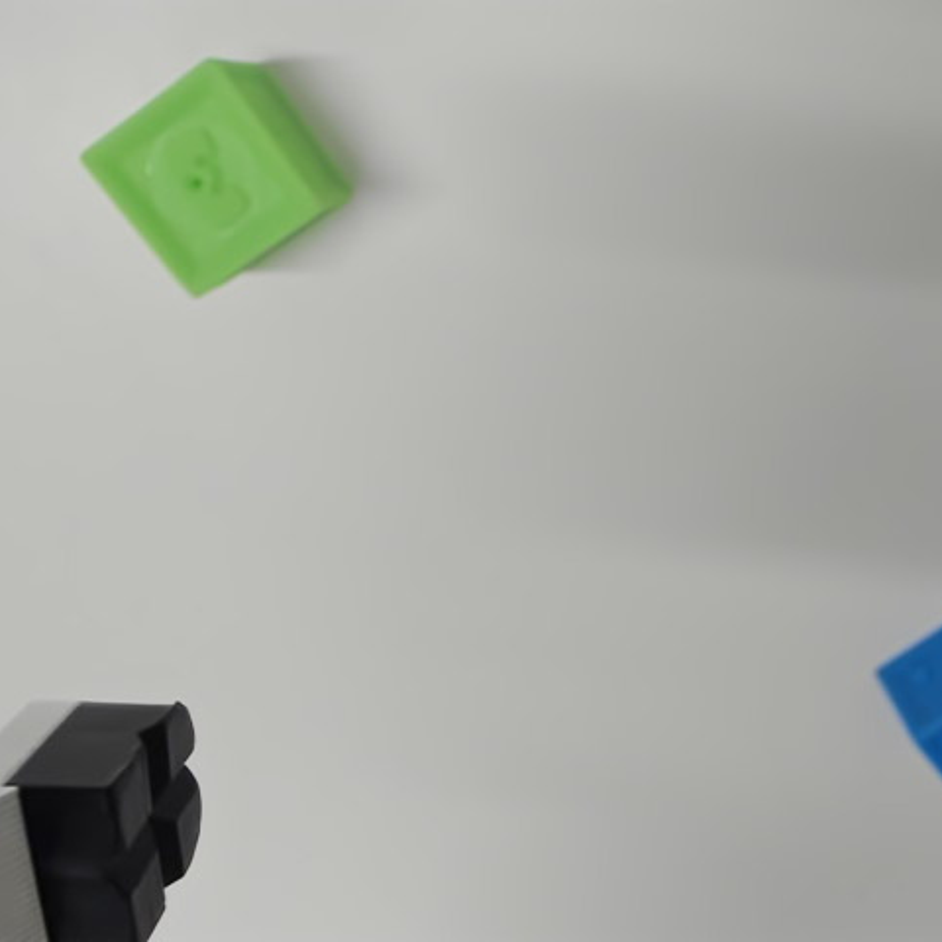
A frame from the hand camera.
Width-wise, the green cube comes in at 71 millimeters.
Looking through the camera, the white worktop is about 404 millimeters away.
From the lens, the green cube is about 324 millimeters away.
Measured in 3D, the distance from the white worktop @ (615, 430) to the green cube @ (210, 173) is 173 millimeters.
